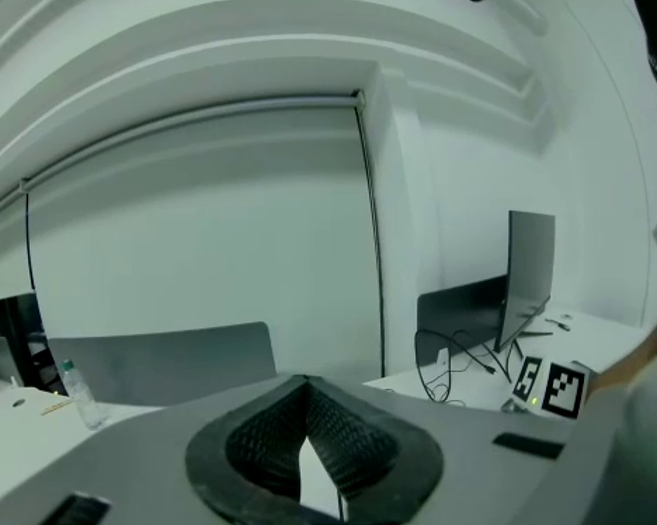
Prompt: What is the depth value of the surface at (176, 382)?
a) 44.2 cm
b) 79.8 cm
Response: a

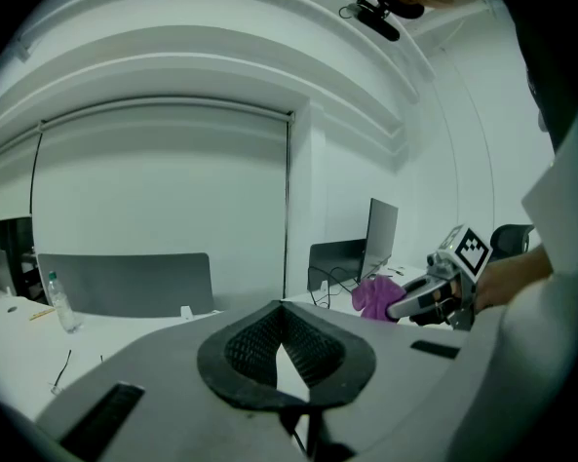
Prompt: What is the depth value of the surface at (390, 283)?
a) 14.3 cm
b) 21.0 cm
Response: b

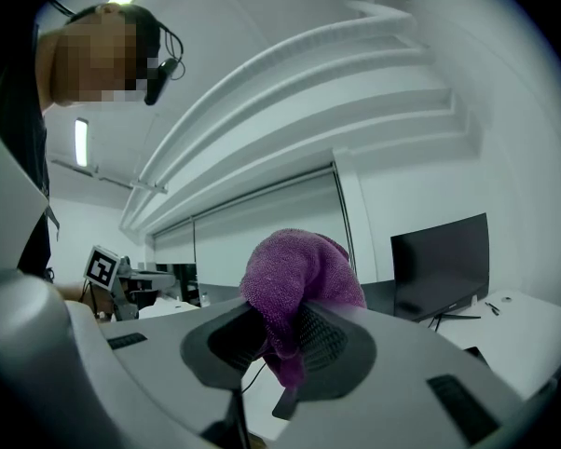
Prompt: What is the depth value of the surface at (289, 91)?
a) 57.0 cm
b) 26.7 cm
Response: a

